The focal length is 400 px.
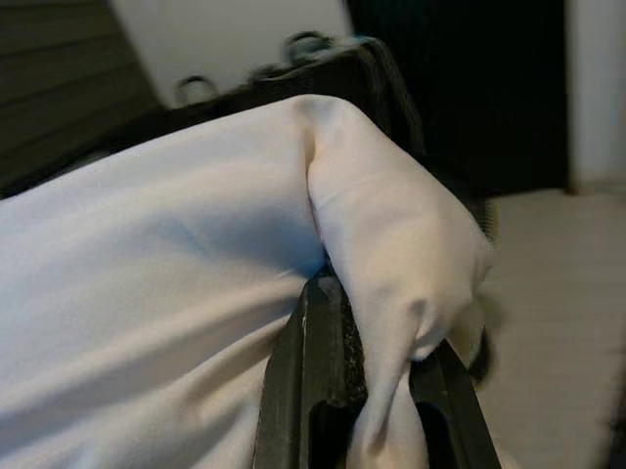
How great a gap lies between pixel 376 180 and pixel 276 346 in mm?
49

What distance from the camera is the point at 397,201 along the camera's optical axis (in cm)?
9.1

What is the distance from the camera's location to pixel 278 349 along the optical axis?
7.4 cm

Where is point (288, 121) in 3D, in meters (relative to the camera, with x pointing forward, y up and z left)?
(0.127, 0.036, 0.008)

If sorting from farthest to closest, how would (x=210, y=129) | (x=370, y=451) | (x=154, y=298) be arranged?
(x=210, y=129)
(x=154, y=298)
(x=370, y=451)

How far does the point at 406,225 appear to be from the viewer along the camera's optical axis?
0.276ft

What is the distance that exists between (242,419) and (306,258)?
42 millimetres

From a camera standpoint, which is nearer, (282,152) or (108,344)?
(108,344)

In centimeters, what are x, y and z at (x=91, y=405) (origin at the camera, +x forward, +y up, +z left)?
(7.7, -3.4, 4.3)

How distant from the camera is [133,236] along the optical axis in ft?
0.321

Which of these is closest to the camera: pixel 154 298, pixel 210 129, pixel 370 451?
pixel 370 451

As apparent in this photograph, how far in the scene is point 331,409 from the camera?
64mm

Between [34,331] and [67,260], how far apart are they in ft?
0.060

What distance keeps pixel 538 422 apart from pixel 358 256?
103.2 centimetres

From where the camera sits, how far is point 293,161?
0.374 ft

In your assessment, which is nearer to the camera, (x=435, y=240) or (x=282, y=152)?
(x=435, y=240)

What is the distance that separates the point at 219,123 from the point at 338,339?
8.4cm

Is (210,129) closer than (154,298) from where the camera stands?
No

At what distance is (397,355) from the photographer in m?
0.066

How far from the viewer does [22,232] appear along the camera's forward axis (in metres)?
0.109

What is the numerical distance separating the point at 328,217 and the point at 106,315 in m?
0.055

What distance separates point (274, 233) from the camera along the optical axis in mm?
102

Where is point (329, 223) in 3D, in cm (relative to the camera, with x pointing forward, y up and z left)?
(9.6, 0.2, -0.4)
